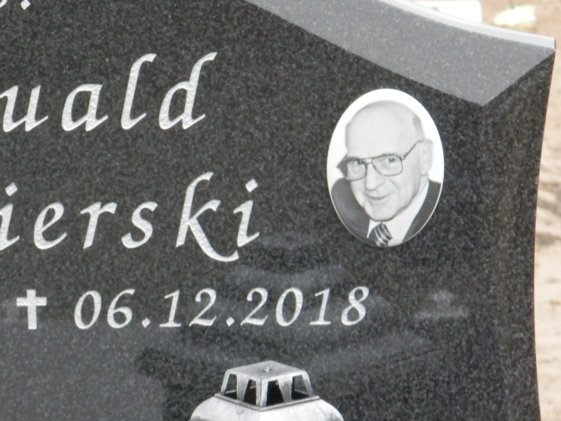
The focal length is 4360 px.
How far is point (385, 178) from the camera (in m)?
3.29
